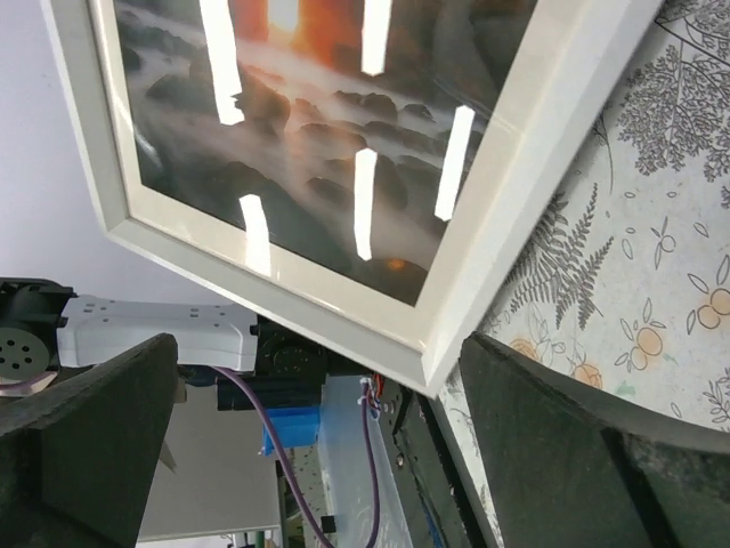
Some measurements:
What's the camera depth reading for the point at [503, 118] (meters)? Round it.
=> 0.28 metres or so.
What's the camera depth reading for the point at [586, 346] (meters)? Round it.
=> 0.25 metres or so.
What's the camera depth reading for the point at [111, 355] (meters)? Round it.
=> 0.47 metres or so.
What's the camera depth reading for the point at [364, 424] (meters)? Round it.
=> 0.64 metres or so.
